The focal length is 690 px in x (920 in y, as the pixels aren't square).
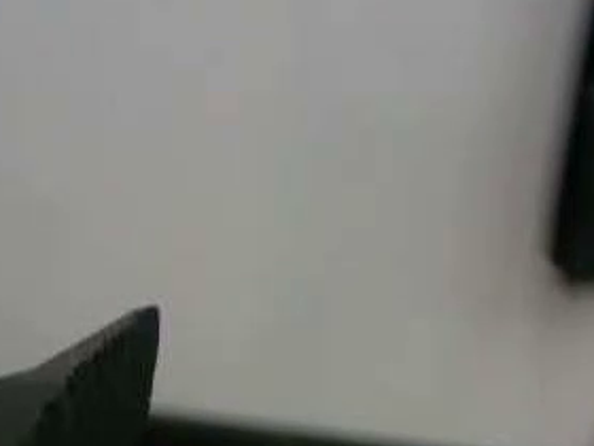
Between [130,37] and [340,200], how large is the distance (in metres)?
0.166

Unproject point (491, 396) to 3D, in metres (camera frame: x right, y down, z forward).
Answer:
(0.165, 0.110, 0.565)

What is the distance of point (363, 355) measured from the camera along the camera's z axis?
0.561 metres

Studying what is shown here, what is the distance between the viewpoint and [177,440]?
600mm

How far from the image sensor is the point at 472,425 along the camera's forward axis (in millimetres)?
577

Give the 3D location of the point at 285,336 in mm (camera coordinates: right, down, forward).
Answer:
(-9, 70, 562)

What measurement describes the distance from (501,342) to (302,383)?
6.59 inches

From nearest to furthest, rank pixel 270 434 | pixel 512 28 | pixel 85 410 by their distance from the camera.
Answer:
pixel 85 410
pixel 512 28
pixel 270 434

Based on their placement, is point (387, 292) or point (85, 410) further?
point (387, 292)

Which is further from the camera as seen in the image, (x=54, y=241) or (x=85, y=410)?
(x=54, y=241)

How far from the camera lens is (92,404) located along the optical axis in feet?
0.337

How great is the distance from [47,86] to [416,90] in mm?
256

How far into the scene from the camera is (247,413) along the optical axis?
0.591 m

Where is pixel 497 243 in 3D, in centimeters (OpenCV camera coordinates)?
(15.3, 1.2, 51.7)

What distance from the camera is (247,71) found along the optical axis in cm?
49.3

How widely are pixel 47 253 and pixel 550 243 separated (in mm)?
382

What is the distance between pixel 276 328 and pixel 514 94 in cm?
22.7

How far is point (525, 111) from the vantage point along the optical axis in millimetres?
483

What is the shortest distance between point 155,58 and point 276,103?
84mm

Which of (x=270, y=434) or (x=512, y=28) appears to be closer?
(x=512, y=28)

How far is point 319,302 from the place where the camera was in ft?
1.797

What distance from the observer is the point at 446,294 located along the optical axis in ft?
1.759

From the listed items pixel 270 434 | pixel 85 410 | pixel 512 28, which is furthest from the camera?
pixel 270 434
